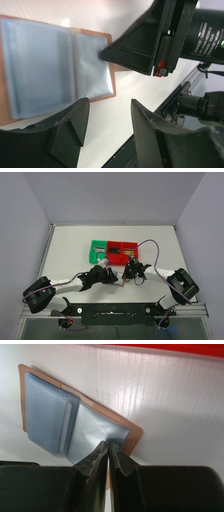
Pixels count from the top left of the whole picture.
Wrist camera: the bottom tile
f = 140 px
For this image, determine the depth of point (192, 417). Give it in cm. Estimated at 11.6 cm.
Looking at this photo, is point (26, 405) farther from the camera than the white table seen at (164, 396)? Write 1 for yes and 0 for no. 1
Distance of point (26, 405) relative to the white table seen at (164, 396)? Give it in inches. About 6.4 in.
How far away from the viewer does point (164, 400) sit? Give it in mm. It's roughly 119 mm from the lens.
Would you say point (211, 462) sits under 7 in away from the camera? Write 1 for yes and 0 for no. 1
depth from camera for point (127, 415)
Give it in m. 0.140 m or so.
